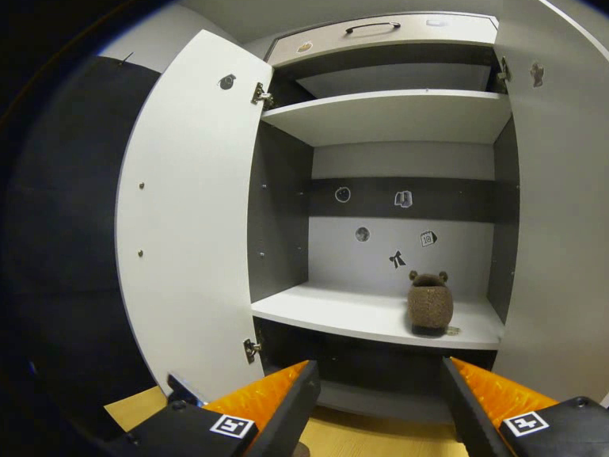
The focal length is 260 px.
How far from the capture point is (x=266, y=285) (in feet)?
1.81

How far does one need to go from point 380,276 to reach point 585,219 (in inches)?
22.04

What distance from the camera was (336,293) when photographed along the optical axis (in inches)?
23.51

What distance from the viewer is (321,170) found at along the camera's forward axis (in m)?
0.72

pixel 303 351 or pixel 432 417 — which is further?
pixel 303 351

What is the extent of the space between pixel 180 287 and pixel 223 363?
0.18m

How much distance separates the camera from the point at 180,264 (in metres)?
0.35

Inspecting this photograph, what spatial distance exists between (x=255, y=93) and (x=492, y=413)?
601mm

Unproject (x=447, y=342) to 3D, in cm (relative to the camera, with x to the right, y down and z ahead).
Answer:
(21.2, 20.1, 30.1)

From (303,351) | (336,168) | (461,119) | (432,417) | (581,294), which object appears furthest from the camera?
(336,168)

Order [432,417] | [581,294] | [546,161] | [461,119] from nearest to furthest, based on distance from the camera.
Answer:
[581,294] < [546,161] < [432,417] < [461,119]

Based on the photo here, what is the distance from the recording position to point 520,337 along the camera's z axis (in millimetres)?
188

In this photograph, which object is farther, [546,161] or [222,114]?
[222,114]

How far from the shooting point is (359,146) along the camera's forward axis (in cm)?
66.8

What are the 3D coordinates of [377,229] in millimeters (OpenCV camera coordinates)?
(191, 1, 640)

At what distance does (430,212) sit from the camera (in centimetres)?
57.2

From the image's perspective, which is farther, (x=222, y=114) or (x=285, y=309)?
(x=285, y=309)

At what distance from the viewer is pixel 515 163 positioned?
32.1 centimetres

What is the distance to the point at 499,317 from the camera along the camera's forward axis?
0.35m

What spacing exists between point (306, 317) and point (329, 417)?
0.32m

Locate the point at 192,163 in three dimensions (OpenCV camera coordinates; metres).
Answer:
(-0.185, -0.118, 0.363)

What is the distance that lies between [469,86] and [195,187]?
2.237 feet

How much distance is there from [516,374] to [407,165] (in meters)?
0.59
